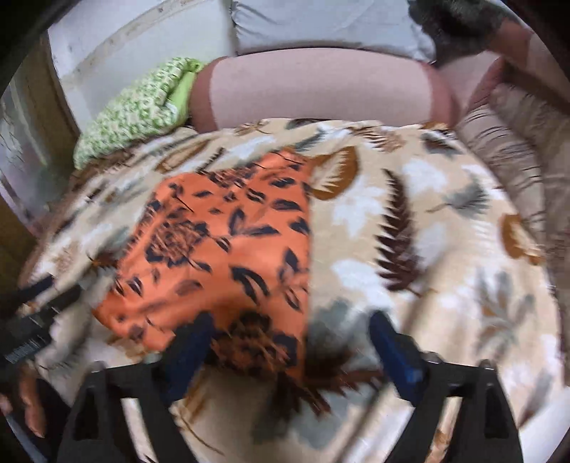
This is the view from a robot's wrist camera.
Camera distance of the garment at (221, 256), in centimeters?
23.8 cm
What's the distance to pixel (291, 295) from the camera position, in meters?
0.206 m
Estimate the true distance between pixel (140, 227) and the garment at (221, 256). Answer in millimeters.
161 mm
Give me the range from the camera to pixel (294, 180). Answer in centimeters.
30.5 cm
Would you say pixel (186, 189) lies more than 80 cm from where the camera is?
no
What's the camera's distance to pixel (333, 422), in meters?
0.143 m
